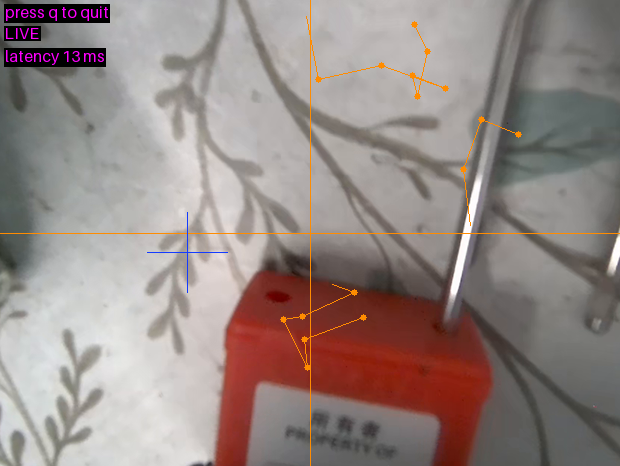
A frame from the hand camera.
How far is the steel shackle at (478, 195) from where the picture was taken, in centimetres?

8.1

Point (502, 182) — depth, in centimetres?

8.2

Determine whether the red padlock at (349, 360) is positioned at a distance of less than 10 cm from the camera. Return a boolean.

True

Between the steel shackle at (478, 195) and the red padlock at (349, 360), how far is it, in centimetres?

3.3

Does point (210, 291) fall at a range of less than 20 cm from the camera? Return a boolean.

True

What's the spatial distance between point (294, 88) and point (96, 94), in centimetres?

3.5

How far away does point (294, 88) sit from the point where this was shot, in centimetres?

8.2

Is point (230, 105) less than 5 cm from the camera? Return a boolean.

False

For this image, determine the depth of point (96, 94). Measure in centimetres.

8.7

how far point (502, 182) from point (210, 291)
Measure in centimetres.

5.5

